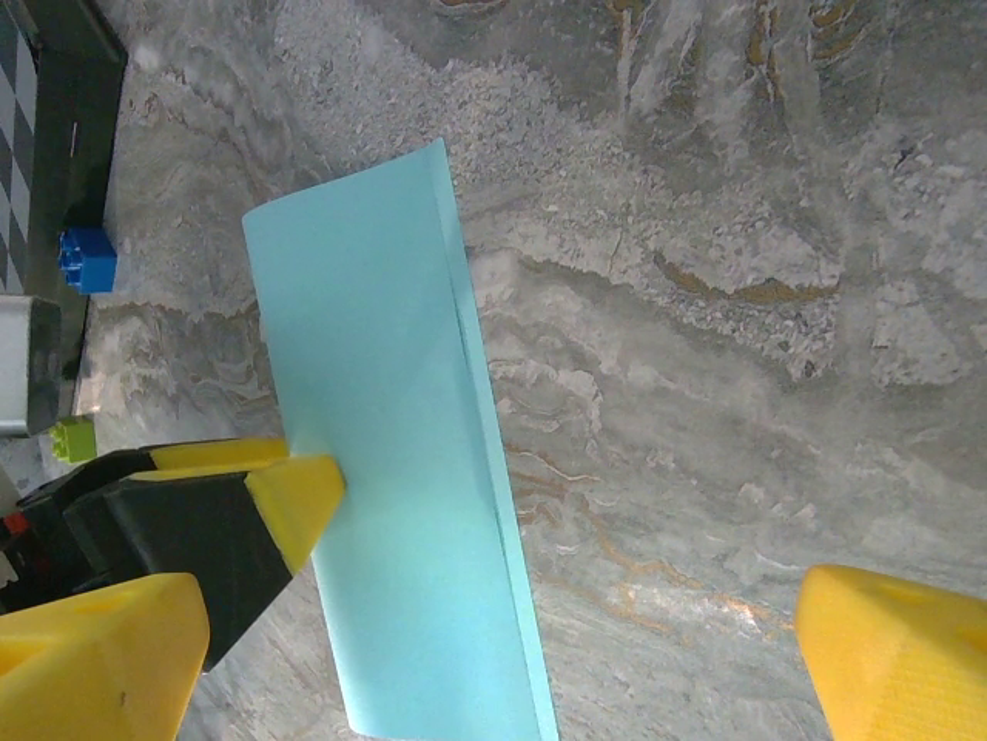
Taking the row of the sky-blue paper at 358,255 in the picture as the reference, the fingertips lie below it.
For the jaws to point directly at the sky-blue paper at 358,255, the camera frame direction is up.
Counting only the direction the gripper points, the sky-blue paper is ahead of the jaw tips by 14 centimeters.
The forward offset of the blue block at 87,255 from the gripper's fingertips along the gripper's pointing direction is 31 centimeters.
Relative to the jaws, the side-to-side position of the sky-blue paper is 5 centimeters left.
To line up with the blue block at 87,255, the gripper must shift left.
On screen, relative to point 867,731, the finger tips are higher.
